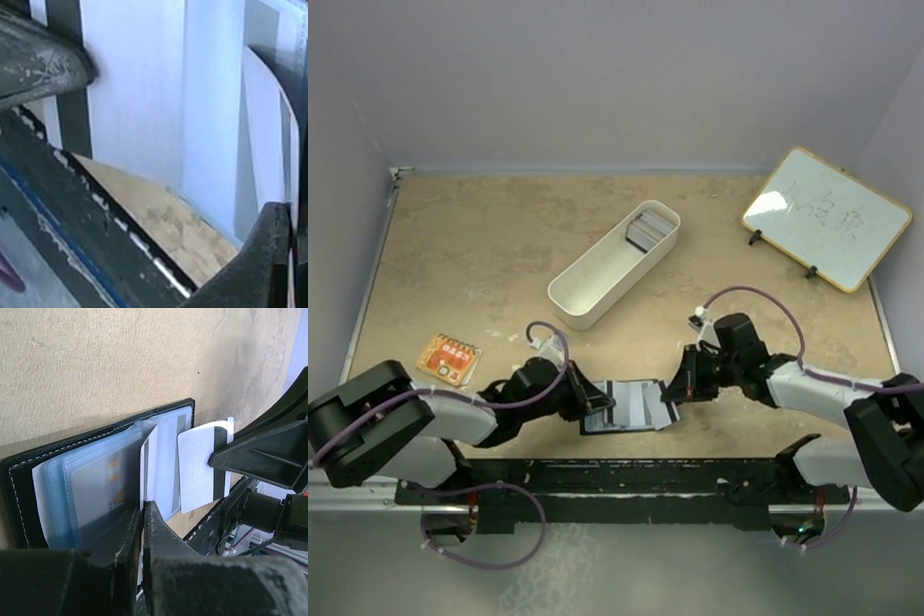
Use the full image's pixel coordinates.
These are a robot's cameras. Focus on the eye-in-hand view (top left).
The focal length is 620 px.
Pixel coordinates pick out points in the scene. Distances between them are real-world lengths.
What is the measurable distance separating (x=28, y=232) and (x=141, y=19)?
26.9 cm

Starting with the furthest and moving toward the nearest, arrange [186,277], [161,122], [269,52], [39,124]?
[39,124], [186,277], [161,122], [269,52]

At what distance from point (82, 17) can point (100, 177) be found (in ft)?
0.37

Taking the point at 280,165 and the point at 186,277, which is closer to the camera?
the point at 280,165

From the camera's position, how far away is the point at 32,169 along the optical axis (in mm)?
381

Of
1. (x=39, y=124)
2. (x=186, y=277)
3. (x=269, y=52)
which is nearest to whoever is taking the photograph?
(x=269, y=52)

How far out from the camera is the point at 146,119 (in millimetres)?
210

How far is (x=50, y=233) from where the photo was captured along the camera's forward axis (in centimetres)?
38.6

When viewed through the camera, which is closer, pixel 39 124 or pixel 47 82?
pixel 47 82

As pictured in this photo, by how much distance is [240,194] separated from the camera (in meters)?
0.19

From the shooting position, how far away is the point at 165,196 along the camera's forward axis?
254 millimetres

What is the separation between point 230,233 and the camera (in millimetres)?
203

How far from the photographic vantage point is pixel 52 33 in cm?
20.7

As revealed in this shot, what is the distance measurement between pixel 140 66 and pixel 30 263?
0.29 m

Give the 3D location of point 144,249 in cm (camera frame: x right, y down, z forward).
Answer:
(-0.3, 4.3, 28.7)

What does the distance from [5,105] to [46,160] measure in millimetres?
135

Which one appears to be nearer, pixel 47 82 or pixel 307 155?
pixel 307 155

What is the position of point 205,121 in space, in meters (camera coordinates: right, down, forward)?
(0.016, -0.010, 0.189)

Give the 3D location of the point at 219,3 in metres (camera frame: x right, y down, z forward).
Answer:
(0.017, -0.040, 0.164)

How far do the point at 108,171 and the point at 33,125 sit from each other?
0.08 meters

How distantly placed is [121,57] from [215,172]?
0.155 feet

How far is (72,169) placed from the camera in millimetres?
326

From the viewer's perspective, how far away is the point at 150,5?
0.605 feet
